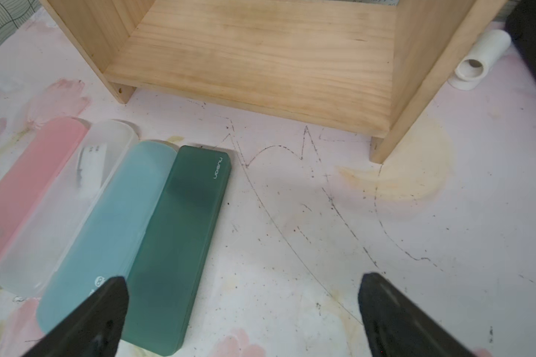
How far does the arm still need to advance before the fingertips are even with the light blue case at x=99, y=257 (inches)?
5.2 in
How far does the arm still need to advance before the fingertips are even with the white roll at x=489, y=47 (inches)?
10.3 in
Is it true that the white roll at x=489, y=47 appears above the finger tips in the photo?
yes
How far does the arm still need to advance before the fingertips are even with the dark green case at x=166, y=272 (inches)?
4.3 in
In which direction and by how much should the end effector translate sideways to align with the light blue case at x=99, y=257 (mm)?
left 158 mm
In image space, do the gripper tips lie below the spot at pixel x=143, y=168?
yes
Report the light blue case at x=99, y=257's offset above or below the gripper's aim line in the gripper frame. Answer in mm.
down 140 mm
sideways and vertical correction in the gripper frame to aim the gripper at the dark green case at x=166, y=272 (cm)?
left 7.7 cm; down 13.3 cm
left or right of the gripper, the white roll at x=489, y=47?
right
